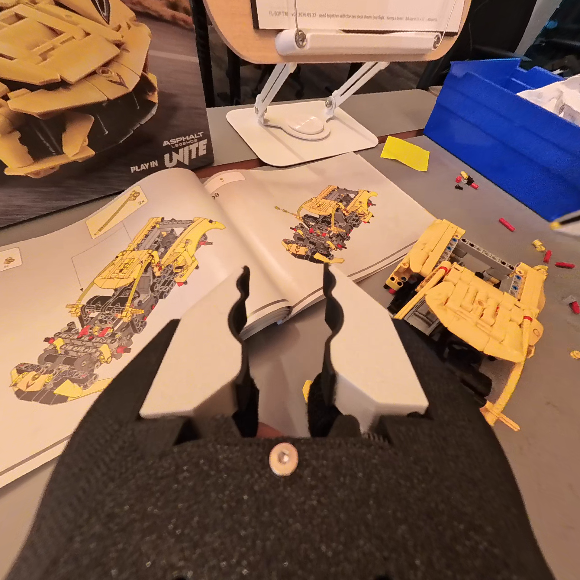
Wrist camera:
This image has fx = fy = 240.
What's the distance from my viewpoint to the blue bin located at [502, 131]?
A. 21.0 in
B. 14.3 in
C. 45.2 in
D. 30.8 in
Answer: B. 14.3 in
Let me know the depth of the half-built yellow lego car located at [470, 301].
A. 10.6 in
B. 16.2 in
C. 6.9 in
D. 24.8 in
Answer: C. 6.9 in
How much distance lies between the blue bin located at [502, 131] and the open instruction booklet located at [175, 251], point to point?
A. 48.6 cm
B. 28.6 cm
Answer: A. 48.6 cm
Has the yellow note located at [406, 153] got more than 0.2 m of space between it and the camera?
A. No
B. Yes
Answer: B. Yes
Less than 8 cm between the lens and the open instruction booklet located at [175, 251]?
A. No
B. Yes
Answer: A. No
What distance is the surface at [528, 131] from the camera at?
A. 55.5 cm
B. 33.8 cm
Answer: B. 33.8 cm
